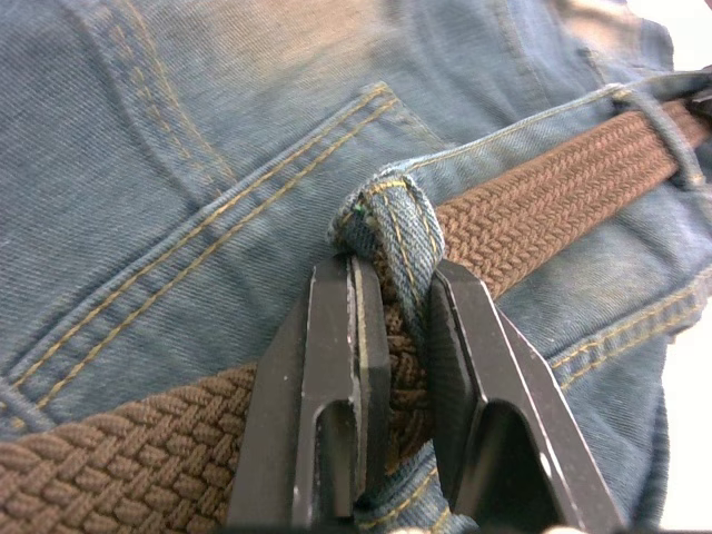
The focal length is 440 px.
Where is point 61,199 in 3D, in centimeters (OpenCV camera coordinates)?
(-6.2, -1.4, 9.2)

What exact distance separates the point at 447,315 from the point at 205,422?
42 mm

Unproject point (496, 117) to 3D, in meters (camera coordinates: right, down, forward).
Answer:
(0.054, -0.056, 0.166)

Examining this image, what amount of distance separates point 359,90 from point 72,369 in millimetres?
112

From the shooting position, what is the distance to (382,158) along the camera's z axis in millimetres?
131

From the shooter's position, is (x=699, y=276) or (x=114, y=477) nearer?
(x=114, y=477)

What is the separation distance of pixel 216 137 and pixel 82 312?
0.053 metres

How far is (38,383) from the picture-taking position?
79mm

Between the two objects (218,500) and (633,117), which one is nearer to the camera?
(218,500)

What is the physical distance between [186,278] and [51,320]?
25mm

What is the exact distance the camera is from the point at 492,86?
0.174m

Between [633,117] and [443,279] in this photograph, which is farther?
[633,117]

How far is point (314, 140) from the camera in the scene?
4.86 inches

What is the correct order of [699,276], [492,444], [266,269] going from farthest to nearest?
[699,276] > [266,269] > [492,444]

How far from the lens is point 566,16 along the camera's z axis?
0.233m

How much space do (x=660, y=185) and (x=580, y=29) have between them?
0.132 m

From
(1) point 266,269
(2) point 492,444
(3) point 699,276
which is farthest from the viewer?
(3) point 699,276

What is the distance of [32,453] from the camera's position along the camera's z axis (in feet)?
0.210

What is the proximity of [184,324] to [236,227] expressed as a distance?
0.083 feet

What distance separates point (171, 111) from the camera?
4.33 inches

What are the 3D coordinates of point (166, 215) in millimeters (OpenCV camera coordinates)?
(-42, -11, 98)

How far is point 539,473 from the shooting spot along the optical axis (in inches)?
2.12

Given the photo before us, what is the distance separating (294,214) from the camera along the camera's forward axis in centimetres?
11.0
